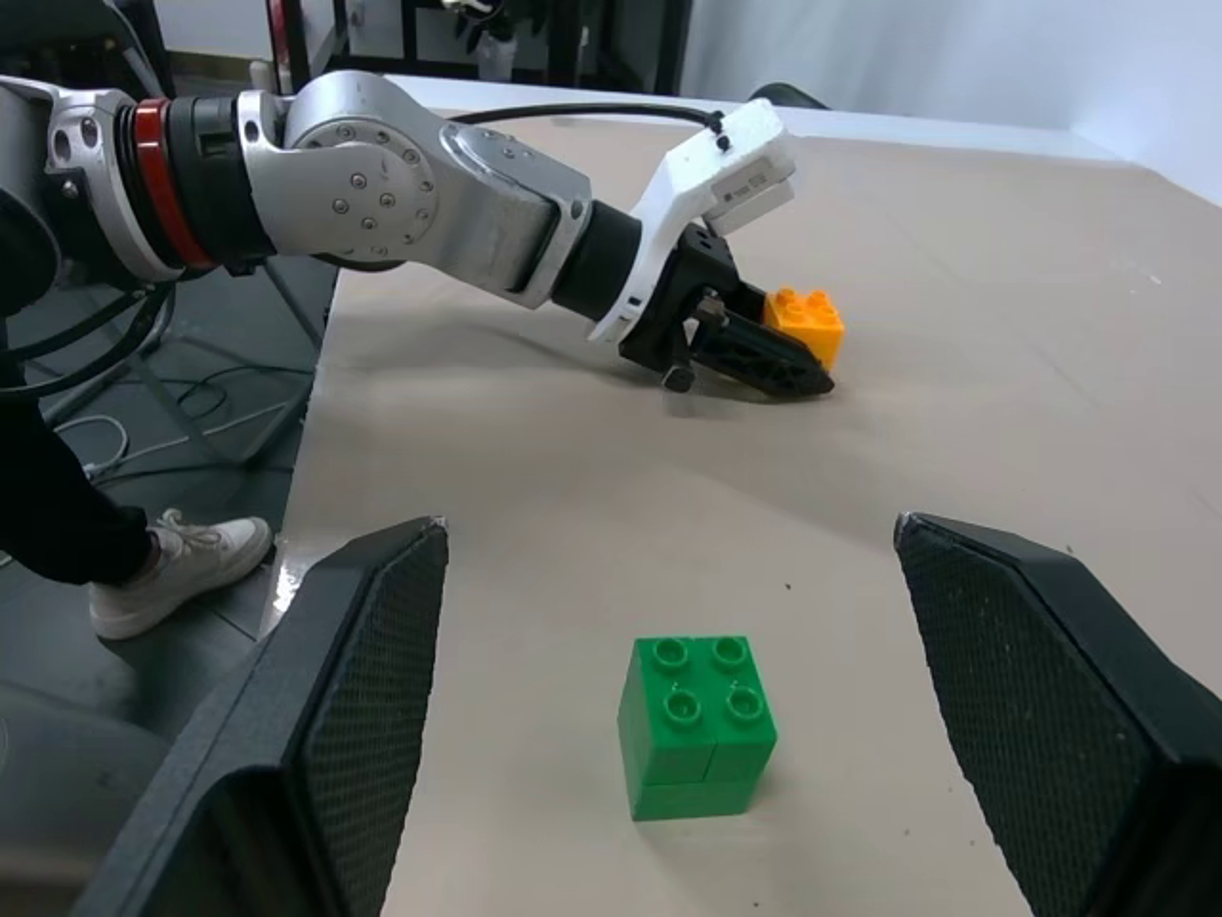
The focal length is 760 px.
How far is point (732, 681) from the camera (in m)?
0.19
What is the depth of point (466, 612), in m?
0.24
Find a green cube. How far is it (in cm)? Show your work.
Position in the image: (697, 726)
Edges: (692, 636), (702, 816)
Size in the image = √((702 - 692)² + (816 - 636)²) = 180 px
True size ≈ 4.6 cm
Depth = focal length · true size / size in the image = 760 · 4.6 / 180 = 19.4 cm
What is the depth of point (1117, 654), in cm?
6.5
